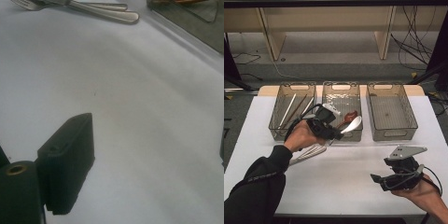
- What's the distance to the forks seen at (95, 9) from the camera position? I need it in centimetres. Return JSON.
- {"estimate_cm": 30.5}
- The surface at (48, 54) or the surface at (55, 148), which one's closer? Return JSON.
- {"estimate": "surface at (55, 148)"}
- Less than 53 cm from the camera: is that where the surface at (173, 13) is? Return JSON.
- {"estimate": true}
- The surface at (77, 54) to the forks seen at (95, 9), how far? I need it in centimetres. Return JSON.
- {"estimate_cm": 8.5}
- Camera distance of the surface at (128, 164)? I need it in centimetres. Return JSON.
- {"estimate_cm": 19.5}
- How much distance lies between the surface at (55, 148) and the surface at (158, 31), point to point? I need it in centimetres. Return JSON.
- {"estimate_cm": 24.8}
